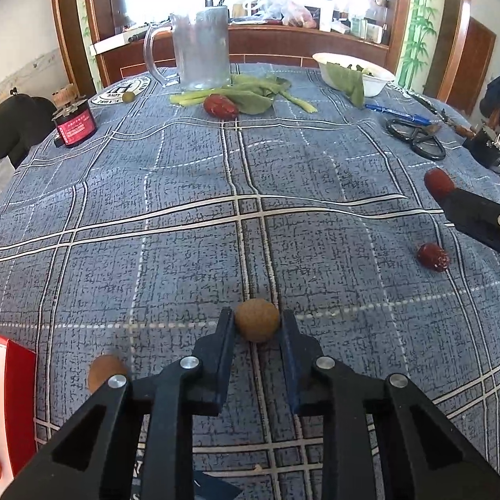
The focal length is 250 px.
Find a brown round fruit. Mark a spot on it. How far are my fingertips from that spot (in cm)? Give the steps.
Where the fingertips would meet: pixel (256, 317), depth ≈ 13.1 cm
Brown round fruit: pixel (258, 320), depth ≈ 11.3 cm
Ahead = object depth - fingertip depth = 11.3 - 13.1 = -1.8 cm
Right of the fingertips ≈ 0.1 cm
Down from the fingertips ≈ -0.3 cm
Distance = √(ahead² + right² + down²) = √((-1.8)² + 0.1² + (-0.3)²) = 1.8 cm
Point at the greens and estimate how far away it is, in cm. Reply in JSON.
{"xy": [253, 104], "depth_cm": 25.6}
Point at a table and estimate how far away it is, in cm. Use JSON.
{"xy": [180, 206], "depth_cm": 17.0}
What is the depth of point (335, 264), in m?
0.148
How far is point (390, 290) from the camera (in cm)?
13.8
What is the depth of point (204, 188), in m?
0.181
